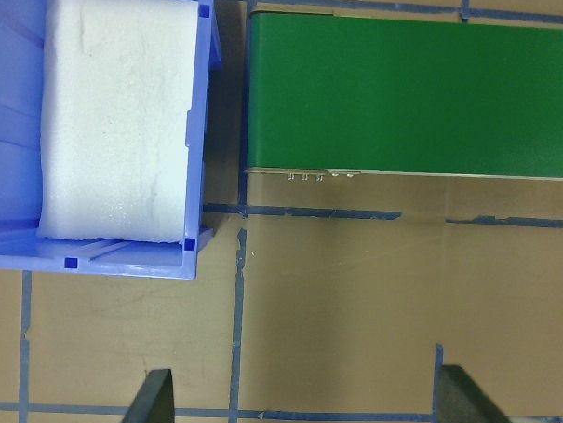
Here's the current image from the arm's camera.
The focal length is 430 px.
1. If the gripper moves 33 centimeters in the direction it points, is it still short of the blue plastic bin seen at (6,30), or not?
Nope
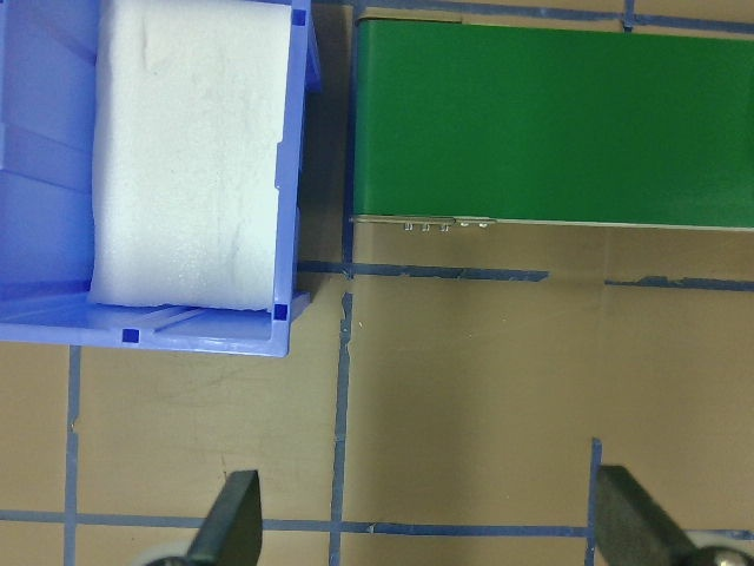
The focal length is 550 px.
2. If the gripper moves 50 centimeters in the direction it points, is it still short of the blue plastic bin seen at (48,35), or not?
Nope
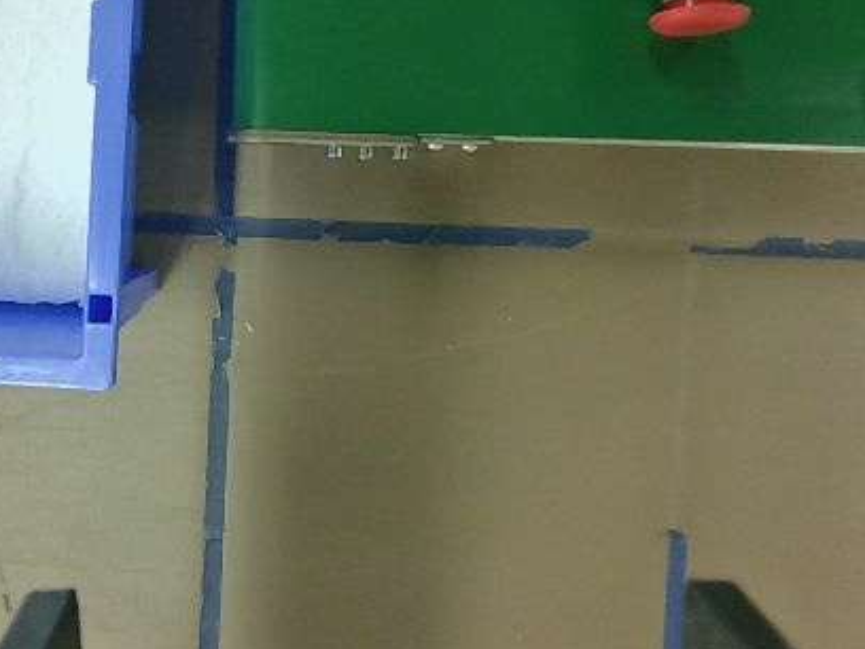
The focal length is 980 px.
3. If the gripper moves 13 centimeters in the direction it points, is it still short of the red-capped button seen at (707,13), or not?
Yep
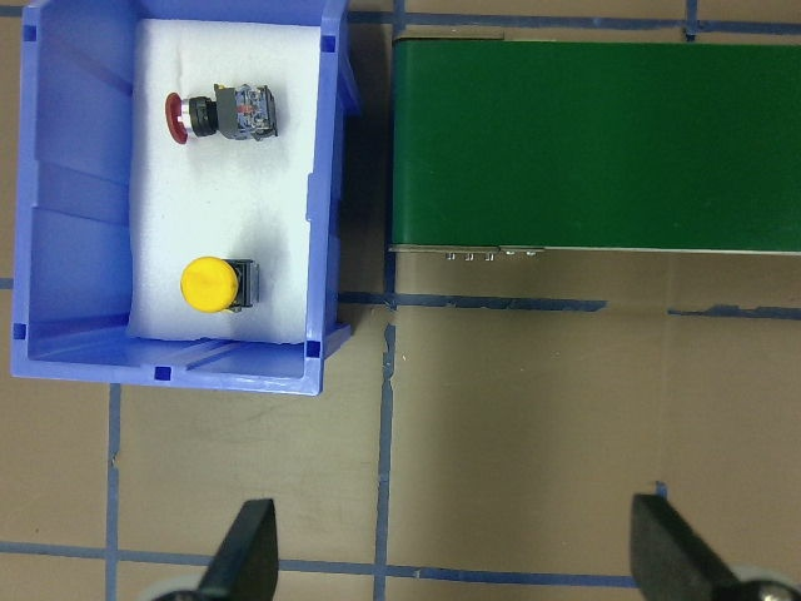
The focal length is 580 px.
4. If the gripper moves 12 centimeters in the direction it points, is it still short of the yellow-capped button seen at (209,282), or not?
Yep
